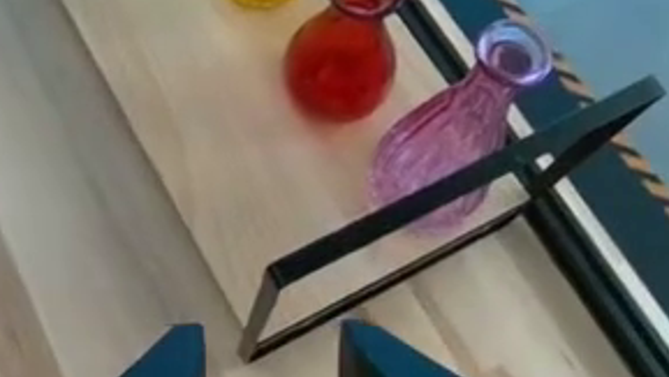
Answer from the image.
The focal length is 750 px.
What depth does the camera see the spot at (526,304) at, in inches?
20.1
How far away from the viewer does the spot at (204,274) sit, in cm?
47.7
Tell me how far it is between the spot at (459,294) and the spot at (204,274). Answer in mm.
165
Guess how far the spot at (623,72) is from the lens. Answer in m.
1.709
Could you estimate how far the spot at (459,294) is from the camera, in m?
0.504
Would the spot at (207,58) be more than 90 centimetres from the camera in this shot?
no
